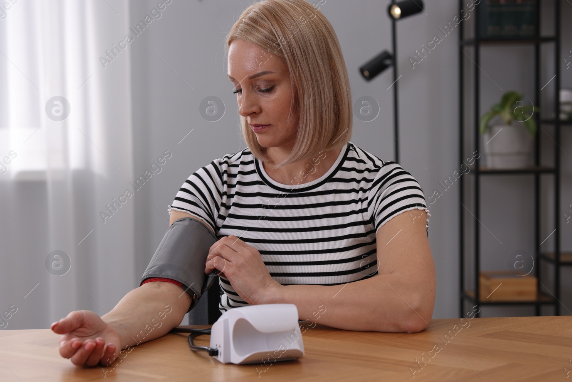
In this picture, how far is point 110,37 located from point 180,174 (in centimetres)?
69

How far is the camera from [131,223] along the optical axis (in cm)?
236

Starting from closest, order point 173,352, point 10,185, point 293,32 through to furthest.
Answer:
point 173,352 → point 293,32 → point 10,185

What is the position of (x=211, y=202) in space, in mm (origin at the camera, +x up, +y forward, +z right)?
(-28, 1279, -183)

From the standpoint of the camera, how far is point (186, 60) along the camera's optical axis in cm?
247

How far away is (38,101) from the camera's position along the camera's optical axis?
7.42 ft

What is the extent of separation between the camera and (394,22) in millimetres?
2314

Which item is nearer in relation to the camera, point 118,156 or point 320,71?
point 320,71

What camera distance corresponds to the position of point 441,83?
2.58m

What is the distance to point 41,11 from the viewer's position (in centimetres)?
224

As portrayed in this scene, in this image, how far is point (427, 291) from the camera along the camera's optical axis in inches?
40.0

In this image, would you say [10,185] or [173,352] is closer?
[173,352]

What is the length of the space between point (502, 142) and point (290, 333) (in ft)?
6.58

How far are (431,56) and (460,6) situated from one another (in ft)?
0.89

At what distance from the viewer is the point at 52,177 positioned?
2264mm

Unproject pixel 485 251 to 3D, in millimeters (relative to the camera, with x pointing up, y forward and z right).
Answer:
(-311, 2651, 1022)

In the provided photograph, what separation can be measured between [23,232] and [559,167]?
2440 mm

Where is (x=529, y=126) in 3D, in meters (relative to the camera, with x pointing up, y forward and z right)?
(0.30, 2.41, 1.13)

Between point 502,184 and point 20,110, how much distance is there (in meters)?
2.30

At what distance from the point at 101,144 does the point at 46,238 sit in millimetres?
476

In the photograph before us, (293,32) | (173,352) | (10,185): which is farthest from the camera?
(10,185)

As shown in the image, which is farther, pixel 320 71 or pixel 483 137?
pixel 483 137

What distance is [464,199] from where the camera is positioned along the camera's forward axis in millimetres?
2618
